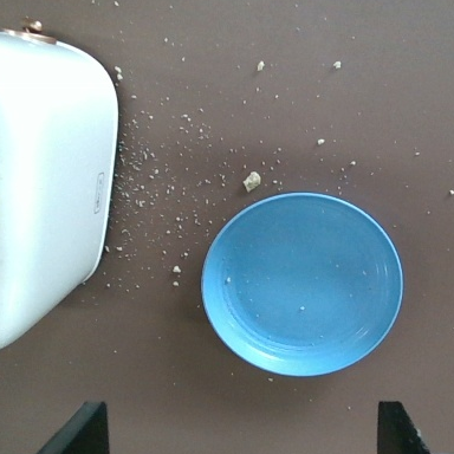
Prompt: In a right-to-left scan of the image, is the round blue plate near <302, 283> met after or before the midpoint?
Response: before

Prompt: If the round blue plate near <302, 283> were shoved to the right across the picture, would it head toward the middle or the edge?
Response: the edge

